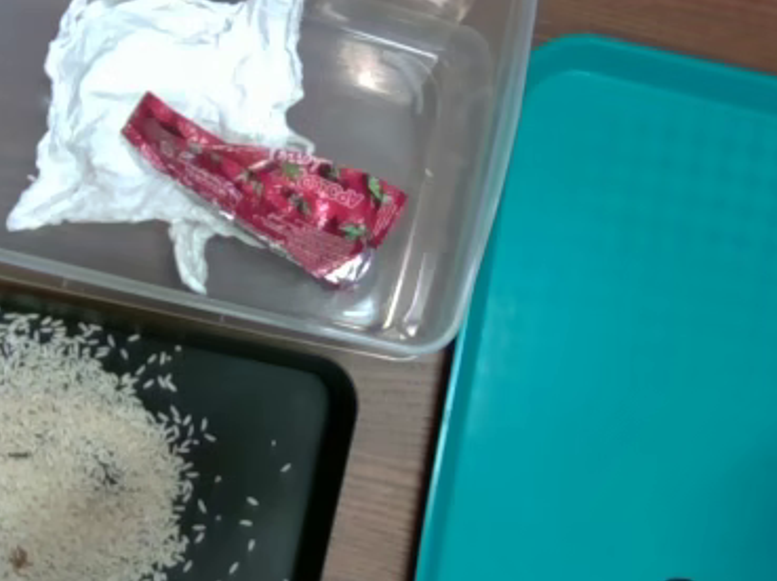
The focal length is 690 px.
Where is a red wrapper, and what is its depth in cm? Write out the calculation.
Pixel: (268, 188)
Opposite edges: (132, 120), (380, 245)
Size in pixels = sqrt((380 - 132)**2 + (245 - 120)**2) = 278 px
Real size ~ 13.2 cm
Depth = focal length * real size / size in pixels = 690 * 13.2 / 278 = 32.8 cm
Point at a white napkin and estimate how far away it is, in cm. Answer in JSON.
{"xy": [142, 89], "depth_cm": 33.1}
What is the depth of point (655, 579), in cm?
39.6
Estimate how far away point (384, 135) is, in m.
0.380
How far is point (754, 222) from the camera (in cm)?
40.0
